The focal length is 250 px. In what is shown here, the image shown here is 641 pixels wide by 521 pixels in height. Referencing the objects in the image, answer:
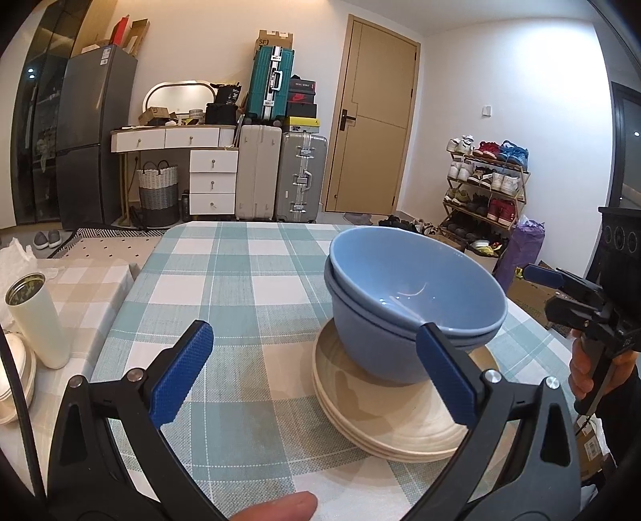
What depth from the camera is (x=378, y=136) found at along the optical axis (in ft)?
9.276

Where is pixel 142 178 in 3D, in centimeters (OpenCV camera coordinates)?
(-151.9, -63.7, 173.0)

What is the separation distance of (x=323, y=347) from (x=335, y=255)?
108 mm

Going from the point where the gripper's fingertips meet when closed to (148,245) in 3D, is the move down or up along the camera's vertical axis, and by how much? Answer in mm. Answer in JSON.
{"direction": "up", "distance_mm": 75}

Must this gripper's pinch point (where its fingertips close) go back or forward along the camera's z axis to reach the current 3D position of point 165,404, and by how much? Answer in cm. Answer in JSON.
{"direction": "back", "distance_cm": 7.1}

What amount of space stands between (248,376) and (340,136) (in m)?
2.910

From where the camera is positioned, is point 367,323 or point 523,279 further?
point 523,279

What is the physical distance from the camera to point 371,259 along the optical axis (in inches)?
11.92

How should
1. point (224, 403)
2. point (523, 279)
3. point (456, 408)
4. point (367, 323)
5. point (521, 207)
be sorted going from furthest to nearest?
point (521, 207) > point (523, 279) > point (224, 403) > point (367, 323) > point (456, 408)

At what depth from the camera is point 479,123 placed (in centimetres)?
190.4

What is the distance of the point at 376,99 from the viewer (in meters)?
2.601

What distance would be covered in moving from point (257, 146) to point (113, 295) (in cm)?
179.9

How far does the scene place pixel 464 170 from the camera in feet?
6.240

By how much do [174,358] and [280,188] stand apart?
2.187m

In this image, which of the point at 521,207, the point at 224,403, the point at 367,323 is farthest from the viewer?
the point at 521,207

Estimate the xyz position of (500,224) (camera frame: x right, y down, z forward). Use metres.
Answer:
(1.550, -0.219, 1.597)

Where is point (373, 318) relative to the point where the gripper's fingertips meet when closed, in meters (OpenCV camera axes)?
(0.043, 0.014, 0.039)

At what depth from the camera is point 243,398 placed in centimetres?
22.0

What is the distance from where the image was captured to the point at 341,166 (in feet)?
9.484

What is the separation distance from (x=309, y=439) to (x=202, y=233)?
551 millimetres

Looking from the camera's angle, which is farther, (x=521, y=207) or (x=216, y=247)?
(x=521, y=207)

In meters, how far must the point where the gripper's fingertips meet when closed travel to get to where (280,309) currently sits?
0.260

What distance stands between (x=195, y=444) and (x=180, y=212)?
2.380 meters

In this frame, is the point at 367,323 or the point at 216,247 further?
the point at 216,247

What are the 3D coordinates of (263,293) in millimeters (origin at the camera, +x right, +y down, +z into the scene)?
(-86, 73, 411)

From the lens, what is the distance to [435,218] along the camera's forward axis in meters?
2.681

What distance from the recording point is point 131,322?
27.3 cm
